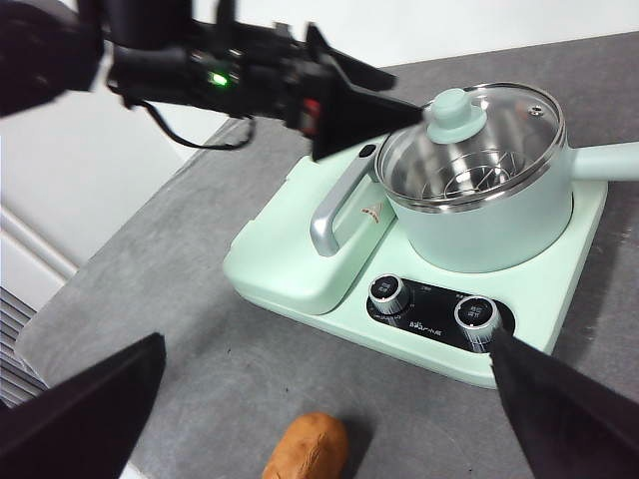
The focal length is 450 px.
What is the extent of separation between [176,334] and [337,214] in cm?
31.3

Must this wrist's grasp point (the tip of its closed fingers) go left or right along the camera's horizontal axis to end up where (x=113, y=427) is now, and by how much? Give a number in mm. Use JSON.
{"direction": "left", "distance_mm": 47}

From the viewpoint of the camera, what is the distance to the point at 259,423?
46.2 cm

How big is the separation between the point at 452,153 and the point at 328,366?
0.813ft

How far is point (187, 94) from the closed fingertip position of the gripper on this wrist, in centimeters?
24.4

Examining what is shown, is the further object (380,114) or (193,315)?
(193,315)

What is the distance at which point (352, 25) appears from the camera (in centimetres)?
87.9

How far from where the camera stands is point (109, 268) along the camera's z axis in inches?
32.43

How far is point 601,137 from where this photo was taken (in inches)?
20.55

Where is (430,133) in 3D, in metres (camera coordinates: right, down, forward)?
(0.087, -0.089, 0.381)

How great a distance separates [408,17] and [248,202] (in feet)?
1.428

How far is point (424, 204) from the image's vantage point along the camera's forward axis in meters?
0.365

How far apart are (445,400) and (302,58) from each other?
0.304 m

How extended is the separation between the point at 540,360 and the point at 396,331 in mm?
304

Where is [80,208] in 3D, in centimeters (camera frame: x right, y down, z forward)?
(-78.6, -9.6, 143.9)

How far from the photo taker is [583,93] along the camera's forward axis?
0.587m

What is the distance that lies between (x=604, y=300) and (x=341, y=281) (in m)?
0.232

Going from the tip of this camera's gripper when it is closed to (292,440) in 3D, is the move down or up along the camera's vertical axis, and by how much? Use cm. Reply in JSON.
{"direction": "down", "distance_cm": 14.0}

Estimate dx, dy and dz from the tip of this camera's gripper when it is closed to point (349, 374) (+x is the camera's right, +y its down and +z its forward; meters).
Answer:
(0.021, 0.108, 0.331)

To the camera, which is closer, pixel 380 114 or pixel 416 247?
pixel 380 114

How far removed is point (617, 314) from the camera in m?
0.379

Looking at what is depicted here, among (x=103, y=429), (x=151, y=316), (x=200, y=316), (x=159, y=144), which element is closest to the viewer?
(x=103, y=429)

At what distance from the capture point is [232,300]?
2.013 ft

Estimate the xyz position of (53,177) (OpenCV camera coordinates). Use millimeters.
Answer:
(-829, -185, 1369)

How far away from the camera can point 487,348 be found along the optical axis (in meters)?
0.351

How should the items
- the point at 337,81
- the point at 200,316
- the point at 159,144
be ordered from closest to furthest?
the point at 337,81 < the point at 200,316 < the point at 159,144

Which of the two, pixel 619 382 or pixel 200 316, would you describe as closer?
pixel 619 382
